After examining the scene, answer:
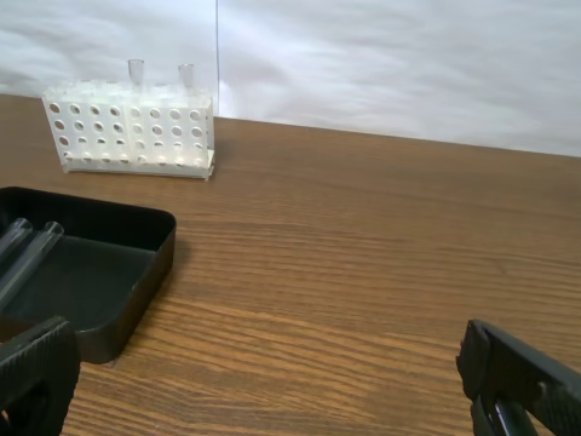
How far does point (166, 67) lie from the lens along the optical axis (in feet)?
1.939

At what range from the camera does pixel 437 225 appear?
16.61 inches

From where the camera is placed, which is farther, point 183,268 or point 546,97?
point 546,97

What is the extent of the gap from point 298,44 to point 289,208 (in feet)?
0.860

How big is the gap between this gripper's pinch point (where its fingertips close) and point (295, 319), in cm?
21.2

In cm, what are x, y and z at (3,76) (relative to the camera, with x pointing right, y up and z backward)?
(-48.4, 23.8, -63.7)

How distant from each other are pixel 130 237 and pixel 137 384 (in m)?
0.142

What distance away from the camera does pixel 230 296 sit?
31.9cm

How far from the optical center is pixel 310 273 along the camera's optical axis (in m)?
0.348

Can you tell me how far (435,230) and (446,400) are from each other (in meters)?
0.193

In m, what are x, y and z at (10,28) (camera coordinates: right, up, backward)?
(-0.436, 0.295, -0.590)

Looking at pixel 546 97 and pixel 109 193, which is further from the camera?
pixel 546 97

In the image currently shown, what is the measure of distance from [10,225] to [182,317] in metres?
0.197

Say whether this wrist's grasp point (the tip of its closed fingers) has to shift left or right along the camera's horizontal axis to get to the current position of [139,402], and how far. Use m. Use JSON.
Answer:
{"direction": "left", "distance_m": 0.089}

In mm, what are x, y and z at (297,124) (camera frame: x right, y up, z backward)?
(9, 145, -616)

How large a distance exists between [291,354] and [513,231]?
0.941ft

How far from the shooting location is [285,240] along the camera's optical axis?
384 millimetres

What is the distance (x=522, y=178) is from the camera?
523mm

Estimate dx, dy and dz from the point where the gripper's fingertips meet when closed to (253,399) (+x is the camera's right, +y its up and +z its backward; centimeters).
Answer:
(-1.9, -8.5, -15.1)

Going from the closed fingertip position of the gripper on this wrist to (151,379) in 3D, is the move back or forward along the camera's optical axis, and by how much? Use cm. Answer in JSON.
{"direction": "forward", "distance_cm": 15.5}

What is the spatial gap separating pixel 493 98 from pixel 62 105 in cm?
54.8

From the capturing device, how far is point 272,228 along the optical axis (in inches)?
15.64

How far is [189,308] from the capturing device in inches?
11.98

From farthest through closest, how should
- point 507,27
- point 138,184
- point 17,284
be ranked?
point 507,27 > point 138,184 > point 17,284

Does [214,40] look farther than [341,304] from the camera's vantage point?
Yes

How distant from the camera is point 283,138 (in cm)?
57.1

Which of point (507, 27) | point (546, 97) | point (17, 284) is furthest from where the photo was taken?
point (546, 97)
